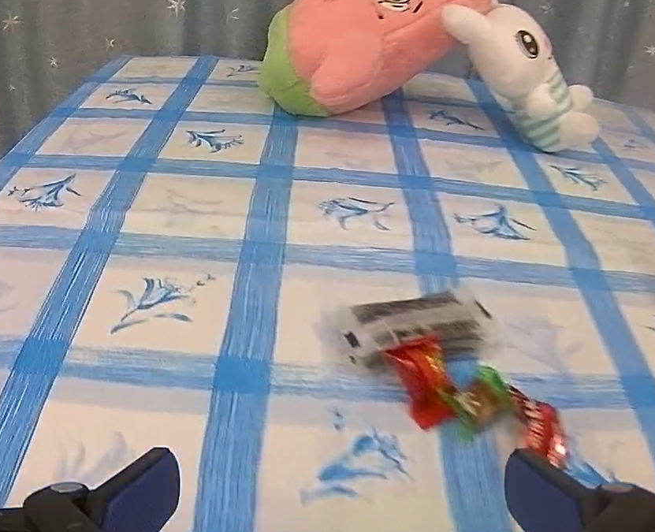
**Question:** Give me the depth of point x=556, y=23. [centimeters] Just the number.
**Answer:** 72.3

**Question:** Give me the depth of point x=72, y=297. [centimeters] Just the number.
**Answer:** 33.6

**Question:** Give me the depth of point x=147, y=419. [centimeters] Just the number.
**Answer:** 27.0

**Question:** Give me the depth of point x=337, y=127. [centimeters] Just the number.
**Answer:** 55.7

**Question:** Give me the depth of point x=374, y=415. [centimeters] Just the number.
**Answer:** 28.7

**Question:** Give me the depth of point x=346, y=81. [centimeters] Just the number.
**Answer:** 49.0

